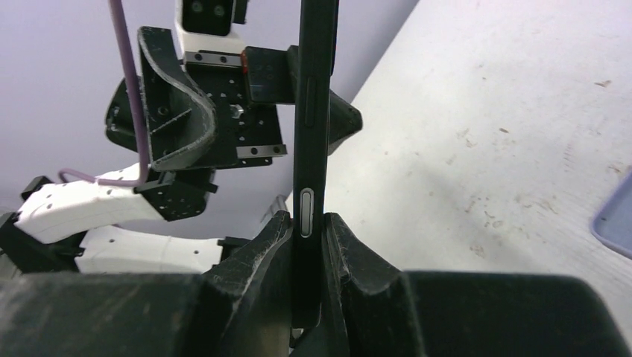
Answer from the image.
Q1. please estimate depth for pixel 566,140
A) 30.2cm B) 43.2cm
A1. A) 30.2cm

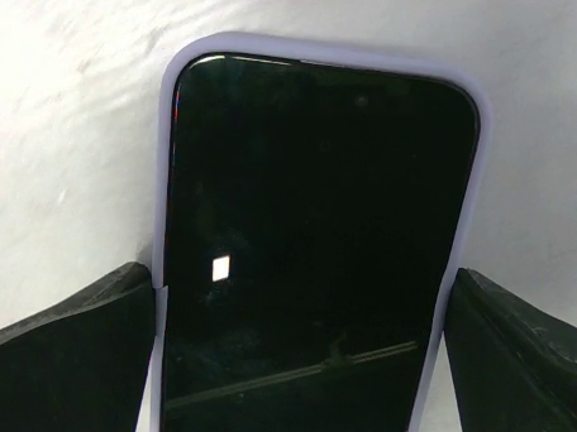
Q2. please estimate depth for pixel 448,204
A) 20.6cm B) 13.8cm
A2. B) 13.8cm

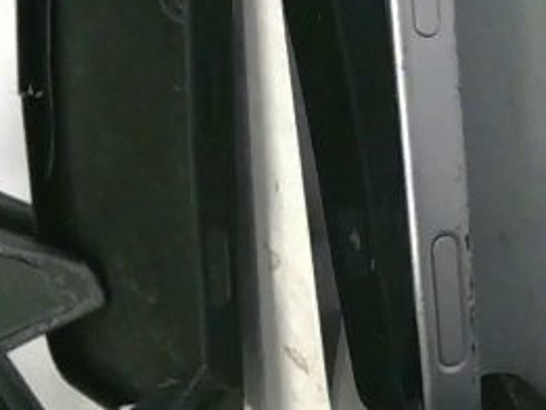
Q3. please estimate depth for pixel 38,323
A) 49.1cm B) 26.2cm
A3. B) 26.2cm

